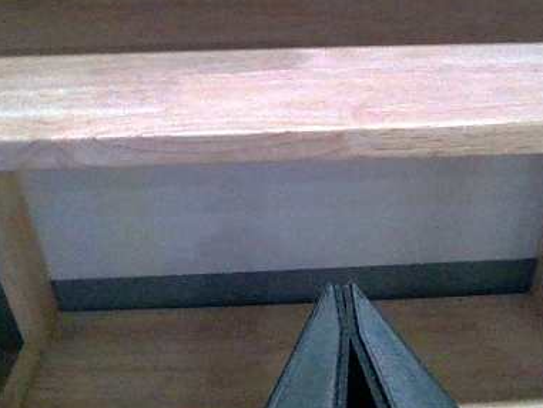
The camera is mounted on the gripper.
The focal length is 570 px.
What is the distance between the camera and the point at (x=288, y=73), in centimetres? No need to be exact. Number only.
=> 33
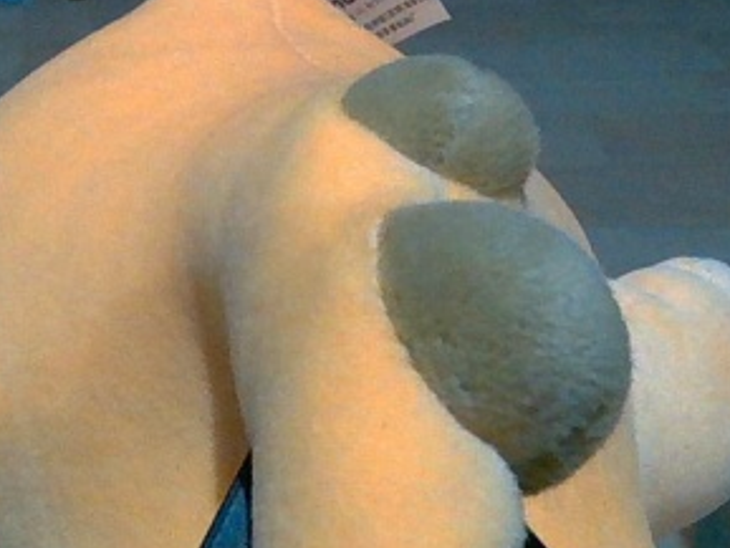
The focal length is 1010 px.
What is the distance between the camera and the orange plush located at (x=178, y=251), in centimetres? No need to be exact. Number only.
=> 12
